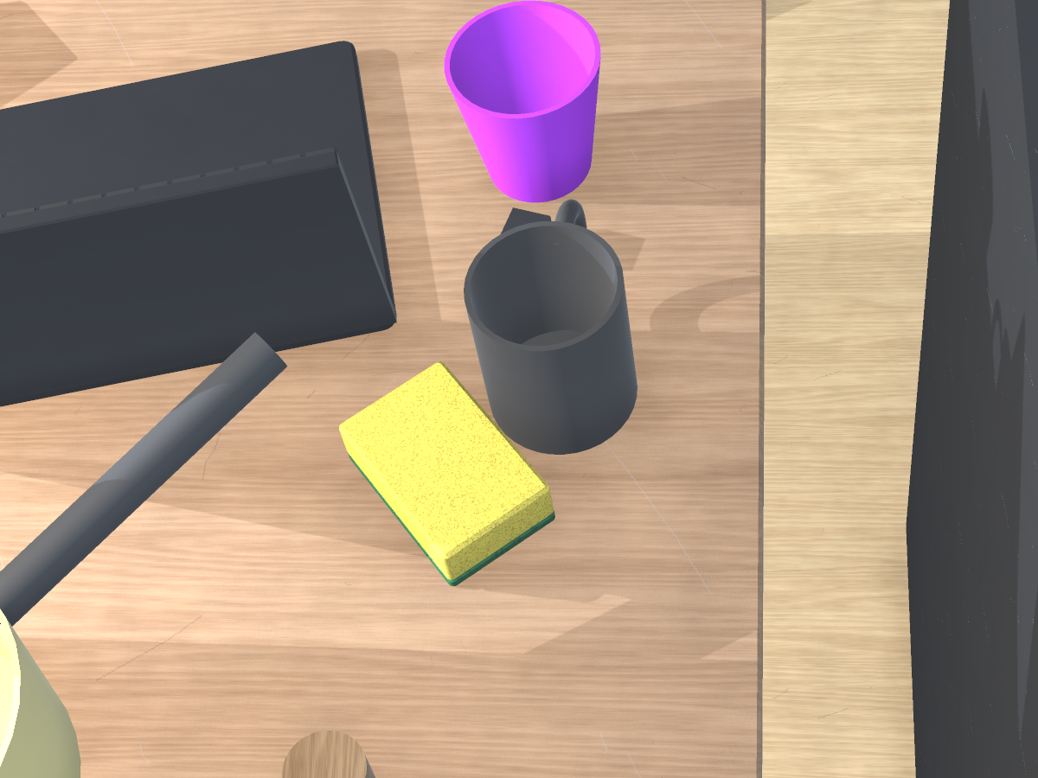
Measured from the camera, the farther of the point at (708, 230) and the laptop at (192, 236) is the point at (708, 230).
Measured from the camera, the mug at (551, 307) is 1.028 meters away.
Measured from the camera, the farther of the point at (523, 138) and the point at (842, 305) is the point at (842, 305).
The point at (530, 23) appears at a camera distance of 1.075 meters.
